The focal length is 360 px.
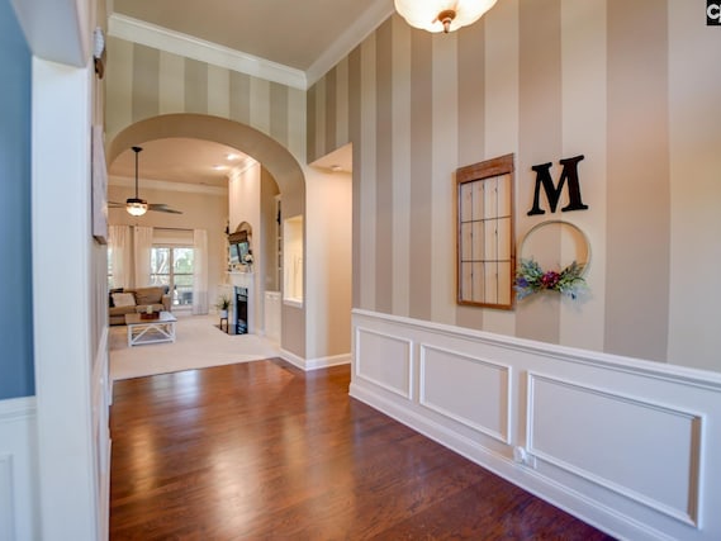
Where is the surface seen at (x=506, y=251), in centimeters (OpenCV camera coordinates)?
(93, -12, 233)

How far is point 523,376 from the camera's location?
2.24m

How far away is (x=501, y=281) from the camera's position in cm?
236

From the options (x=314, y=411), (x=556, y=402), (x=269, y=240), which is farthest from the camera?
(x=269, y=240)

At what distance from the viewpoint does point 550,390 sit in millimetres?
2113

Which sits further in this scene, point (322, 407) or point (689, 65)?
point (322, 407)

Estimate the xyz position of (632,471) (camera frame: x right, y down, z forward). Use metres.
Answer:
(1.33, 0.99, 1.80)

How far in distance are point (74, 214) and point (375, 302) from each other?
260 cm

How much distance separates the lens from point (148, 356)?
17.0ft

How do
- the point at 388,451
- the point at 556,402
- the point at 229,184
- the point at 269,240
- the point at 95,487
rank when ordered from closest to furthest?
1. the point at 95,487
2. the point at 556,402
3. the point at 388,451
4. the point at 269,240
5. the point at 229,184

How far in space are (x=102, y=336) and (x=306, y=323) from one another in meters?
2.56

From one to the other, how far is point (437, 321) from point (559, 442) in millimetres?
1077

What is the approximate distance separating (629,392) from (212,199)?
32.8ft

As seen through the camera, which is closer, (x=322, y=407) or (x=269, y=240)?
(x=322, y=407)

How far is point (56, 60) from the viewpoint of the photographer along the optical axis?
1099 mm

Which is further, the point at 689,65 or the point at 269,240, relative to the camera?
the point at 269,240

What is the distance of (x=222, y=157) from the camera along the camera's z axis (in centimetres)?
698

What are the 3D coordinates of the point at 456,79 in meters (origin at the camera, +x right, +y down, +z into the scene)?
(0.69, -1.38, 2.63)

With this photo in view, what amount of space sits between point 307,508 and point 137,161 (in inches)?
294

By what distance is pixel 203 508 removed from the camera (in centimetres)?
200

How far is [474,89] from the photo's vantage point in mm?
2503

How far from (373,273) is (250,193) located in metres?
4.74

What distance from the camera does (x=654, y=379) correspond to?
5.65ft
